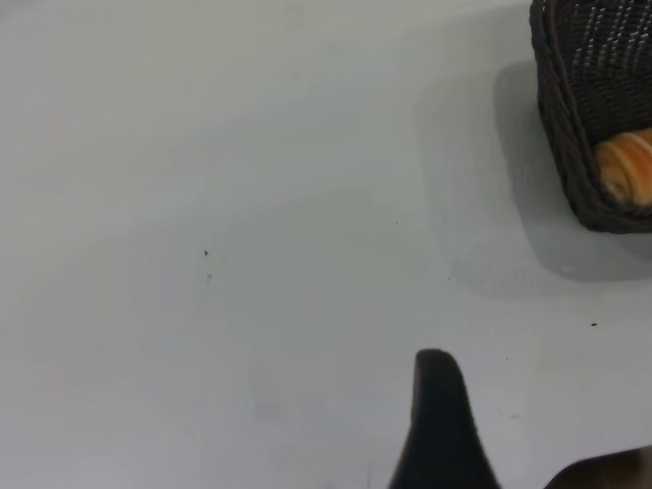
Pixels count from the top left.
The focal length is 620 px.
Query: Checking: how far is the surface at column 171, row 304 from my camera right now in m? Tell me briefly.
Result: 0.486 m, roughly.
Query: Work out how far the surface at column 171, row 304 is from the surface at column 321, row 143. (in m) Tell me briefly.
Result: Approximately 0.180 m.
Query: How far back from the lens is the surface at column 616, row 88 in m? Tell me briefly.
Result: That's 0.509 m.
Query: distance from camera to the surface at column 49, row 221 in m? Tell me briefly.
Result: I'd estimate 0.519 m.
Query: Camera distance of the surface at column 321, row 143 in m? Tell me briefly.
Result: Somewhere near 0.526 m.
Query: Say which is more distant from the camera: the surface at column 260, row 86 or the surface at column 634, row 431. Tell me briefly.
Result: The surface at column 260, row 86.
Query: Camera-to-surface at column 150, row 422 range in m? Tell me briefly.
Result: Depth: 0.455 m.
Query: How far apart are the surface at column 150, row 422 and the surface at column 616, row 88 in real space, point to point in m? Tell me briefly.
Result: Just about 0.447 m.
